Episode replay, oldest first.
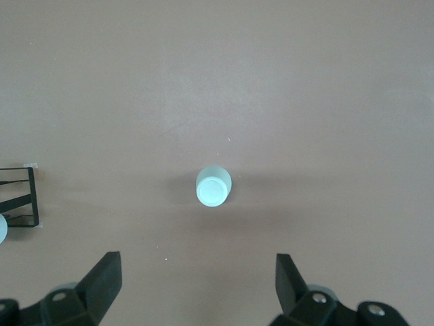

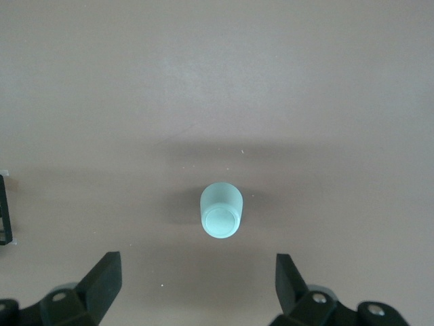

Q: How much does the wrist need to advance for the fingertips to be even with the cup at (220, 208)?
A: 214 mm.
